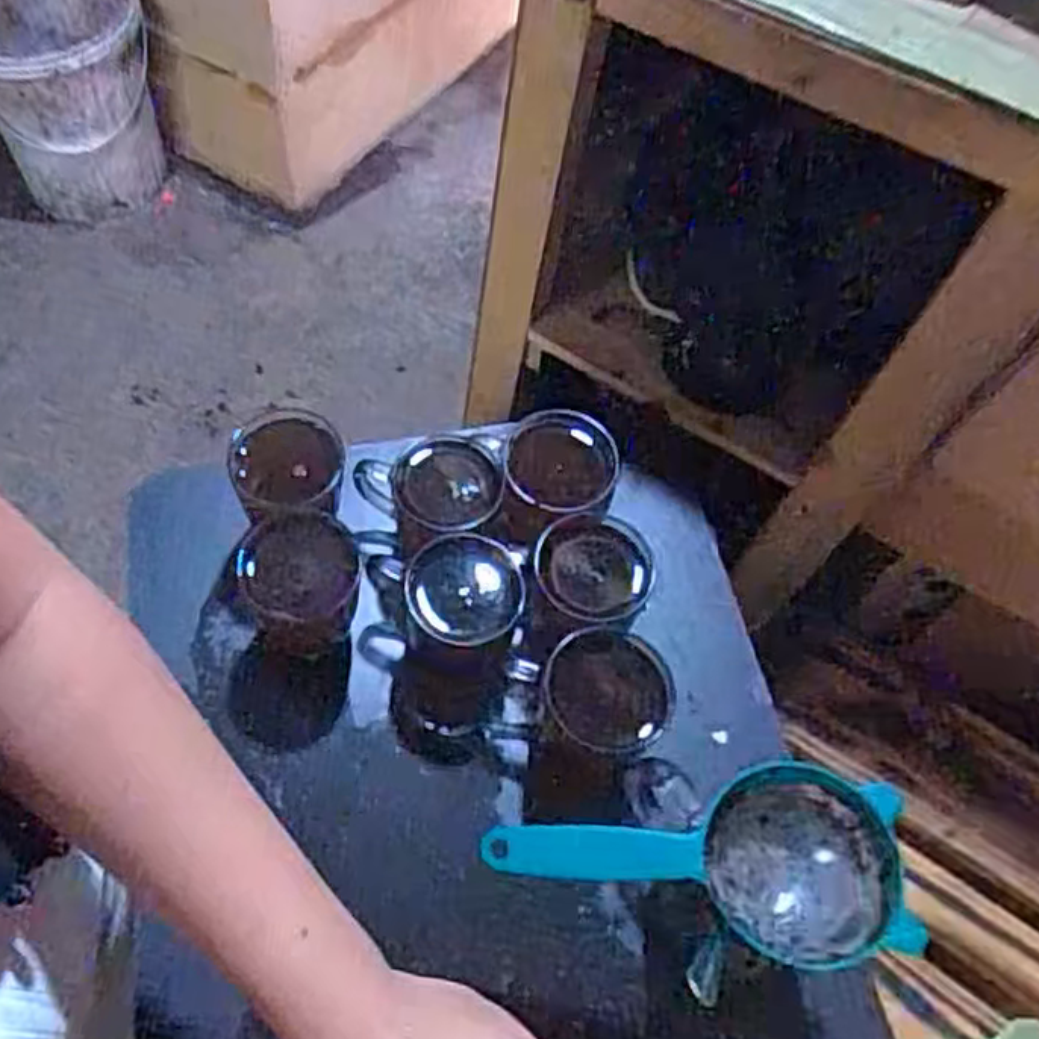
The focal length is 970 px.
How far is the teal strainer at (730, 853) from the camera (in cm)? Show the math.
Endpoints: (492, 870), (893, 790)
Physical size ≈ 19.1 cm
Size in pixels = √((893 - 492)² + (870 - 790)²) = 409 px
Depth = focal length × physical size / size in pixels = 970 × 19.1 / 409 = 45.3 cm
